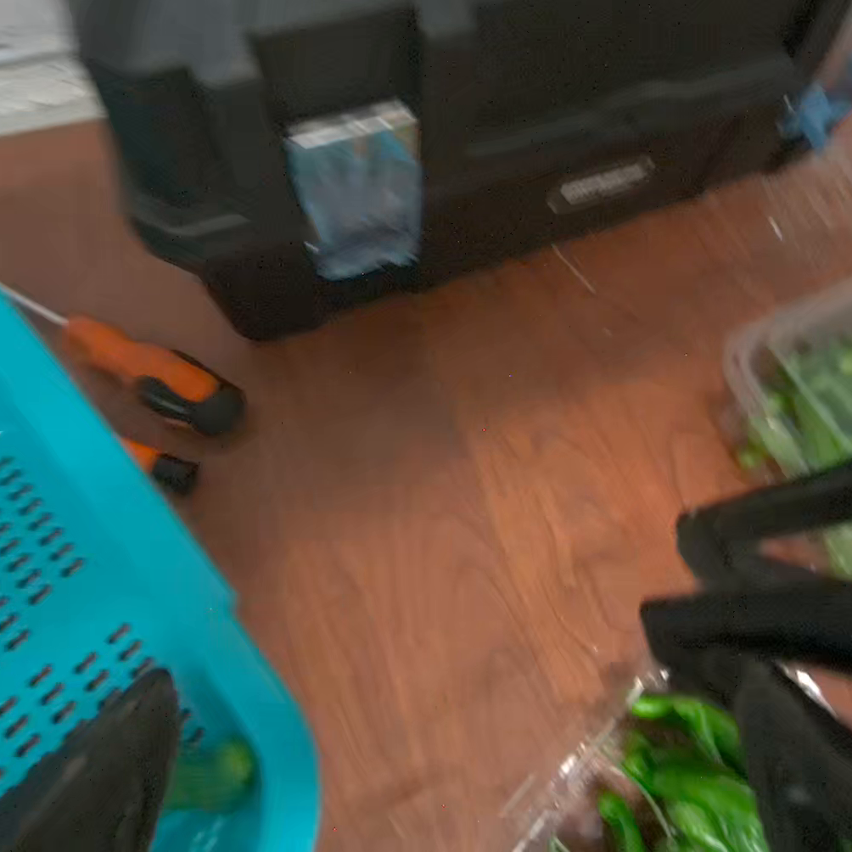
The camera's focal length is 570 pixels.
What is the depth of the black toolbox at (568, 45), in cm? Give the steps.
Physical size: about 28.9 cm
Opposite edges: (109, 120), (850, 0)
Apparent size = sqrt((850 - 109)^2 + (120 - 0)^2) = 751 px
Distance from the camera = focal length * physical size / apparent size = 570 * 28.9 / 751 = 21.9 cm
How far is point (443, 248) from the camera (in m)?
0.29
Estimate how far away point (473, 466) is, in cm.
29.3
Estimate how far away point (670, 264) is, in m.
0.35
